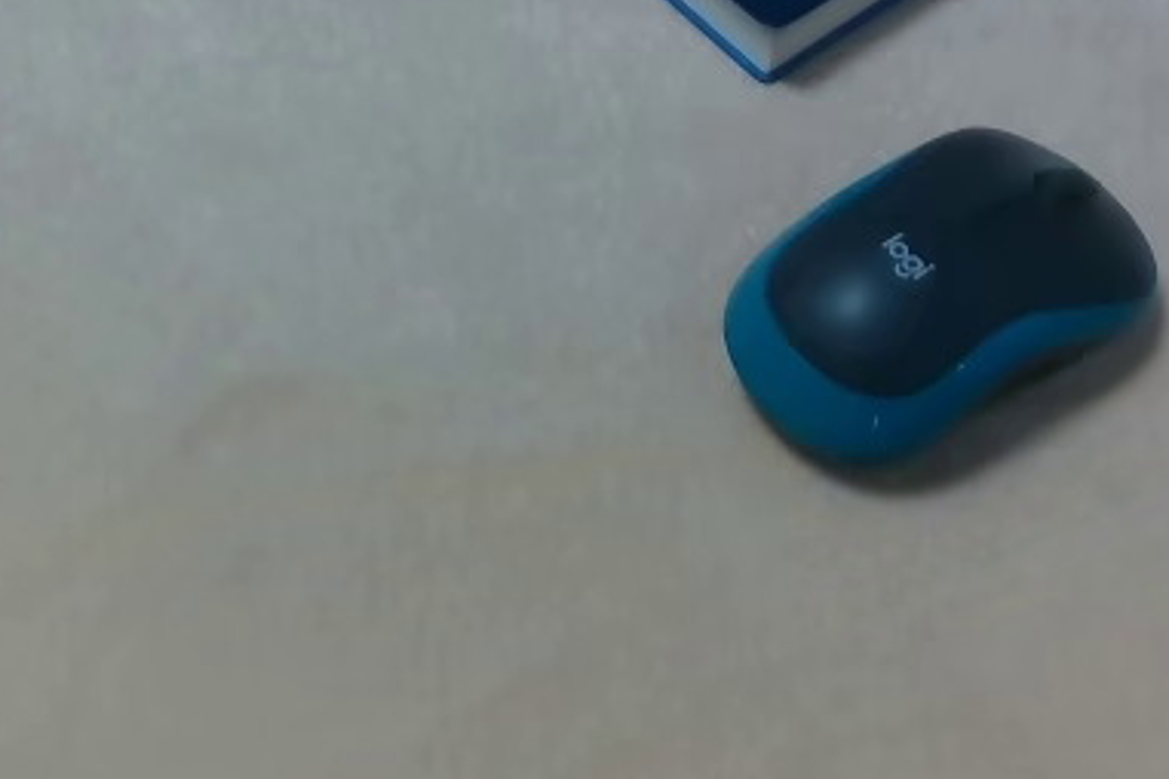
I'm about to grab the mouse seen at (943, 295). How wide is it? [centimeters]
Best guess: 5.4 centimeters.
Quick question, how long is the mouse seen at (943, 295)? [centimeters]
I make the mouse seen at (943, 295) about 8.8 centimeters.
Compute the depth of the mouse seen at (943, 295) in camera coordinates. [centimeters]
Depth: 37.9 centimeters.
